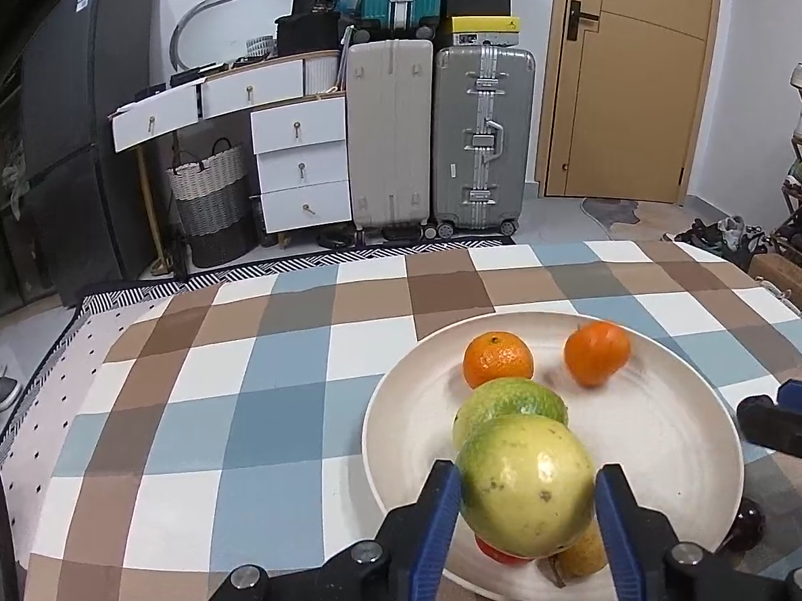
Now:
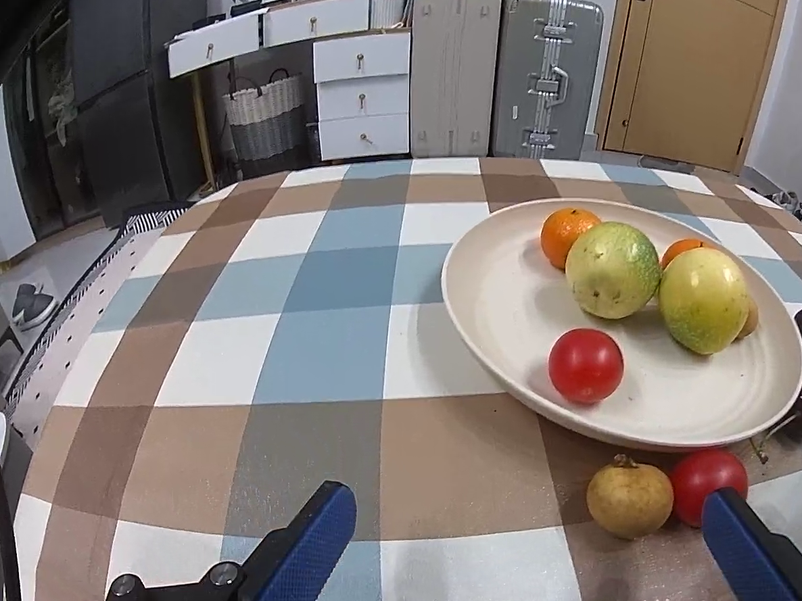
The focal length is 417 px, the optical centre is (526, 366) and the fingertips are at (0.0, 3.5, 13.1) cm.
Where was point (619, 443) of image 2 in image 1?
out of view
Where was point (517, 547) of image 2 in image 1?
out of view
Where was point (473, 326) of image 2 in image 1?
[401, 483]
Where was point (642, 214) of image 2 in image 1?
[566, 321]
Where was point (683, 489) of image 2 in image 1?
out of view
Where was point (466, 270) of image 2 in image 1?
[388, 419]
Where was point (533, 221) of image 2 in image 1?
[455, 346]
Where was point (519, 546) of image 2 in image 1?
out of view
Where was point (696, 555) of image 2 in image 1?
out of view
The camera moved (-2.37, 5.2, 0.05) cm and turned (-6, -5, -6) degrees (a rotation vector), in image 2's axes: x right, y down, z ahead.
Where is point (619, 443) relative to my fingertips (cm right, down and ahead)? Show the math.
In image 1: out of view, so can't triangulate
Depth by eye ≈ 15.2 cm
Right of the camera = (x - centre x) · depth / focal length = (619 - 526) · 15.2 / 417 = 3.4 cm
Down from the camera = (y - centre y) · depth / focal length = (443 - 366) · 15.2 / 417 = 2.8 cm
From the fingertips = (right, down, depth) - fingertips = (3.4, 2.8, 15.2) - (0.0, 3.5, 13.1) = (3.4, -0.7, 2.1) cm
Between the fingers? no
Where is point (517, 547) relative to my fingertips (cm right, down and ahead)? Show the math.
In image 1: out of view, so can't triangulate
Depth by eye ≈ 14.1 cm
Right of the camera ≈ -0.3 cm
Down from the camera ≈ 6.6 cm
From the fingertips = (right, down, depth) - fingertips = (-0.3, 6.6, 14.1) - (0.0, 3.5, 13.1) = (-0.3, 3.1, 1.0) cm
Between the fingers? no
